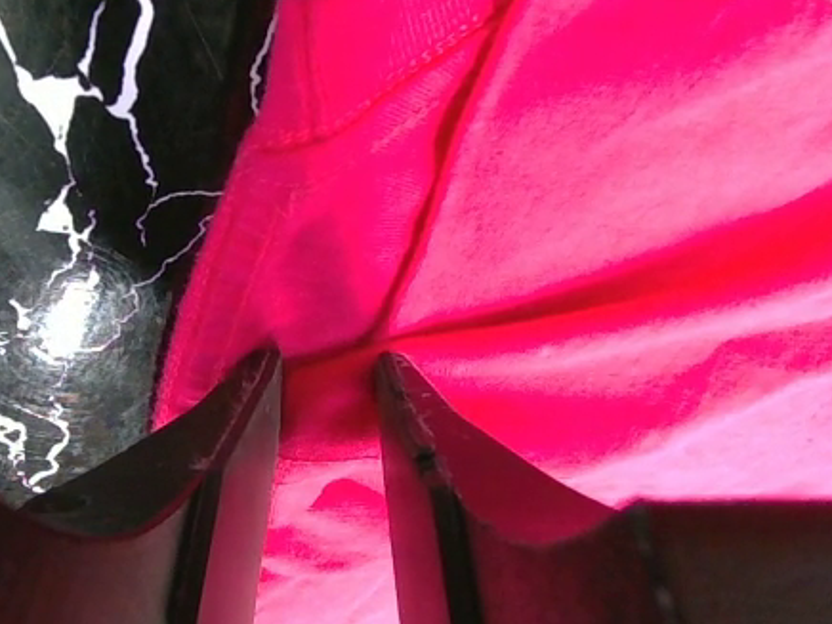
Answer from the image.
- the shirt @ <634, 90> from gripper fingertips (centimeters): 8
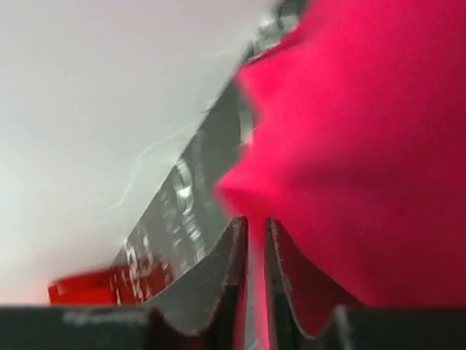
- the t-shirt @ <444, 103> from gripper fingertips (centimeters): 7
